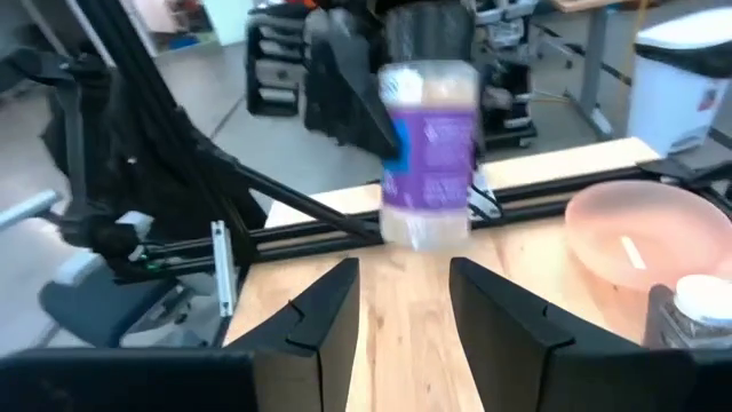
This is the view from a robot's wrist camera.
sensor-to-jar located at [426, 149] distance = 17.3 centimetres
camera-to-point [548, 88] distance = 277.8 centimetres
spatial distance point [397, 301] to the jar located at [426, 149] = 39.4 centimetres
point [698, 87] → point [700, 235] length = 172.8 centimetres
